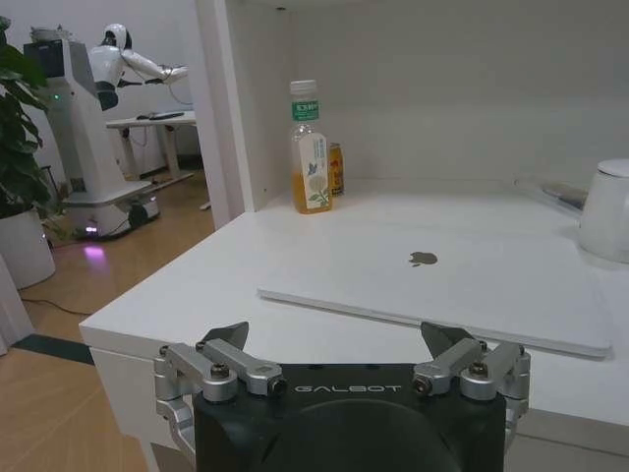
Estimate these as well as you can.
Q1. What's the camera depth reading for pixel (98, 211)? Tell me briefly.
A1. Around 2.62 m.

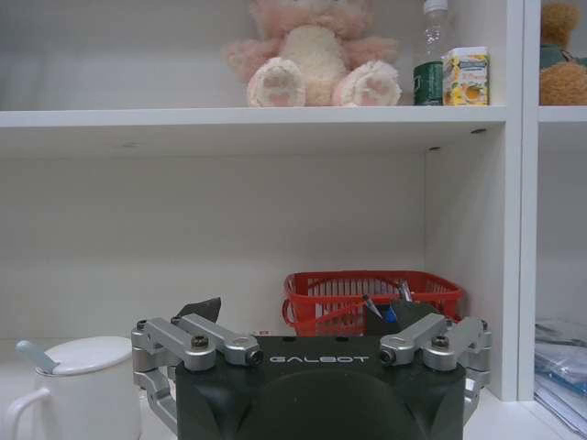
Q2. What's the camera depth reading for the pink bear at (316, 55)? Tell me briefly.
A2. Around 0.50 m.

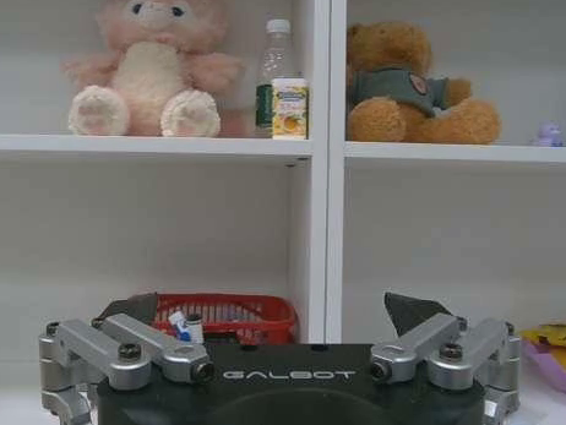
Q3. What's the camera depth reading for pixel (463, 131)? Tell me briefly.
A3. Around 0.62 m.

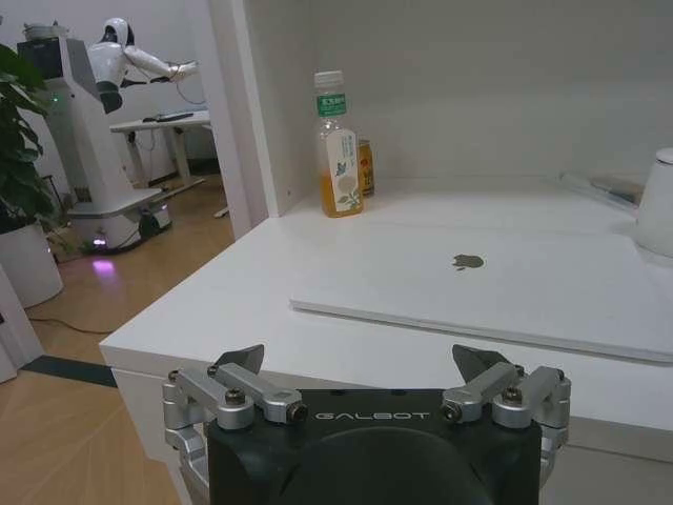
Q4. What's the camera depth reading for the white mug at (656, 201)? Tell me briefly.
A4. Around 0.41 m.

